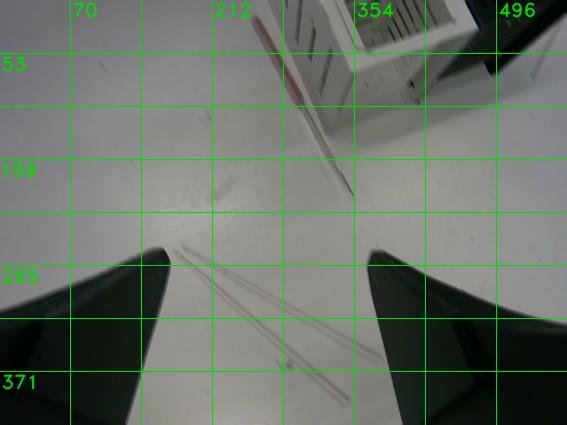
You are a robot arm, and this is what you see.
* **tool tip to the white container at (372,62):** 7.3 in
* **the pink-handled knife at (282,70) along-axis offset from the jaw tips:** 11.5 in
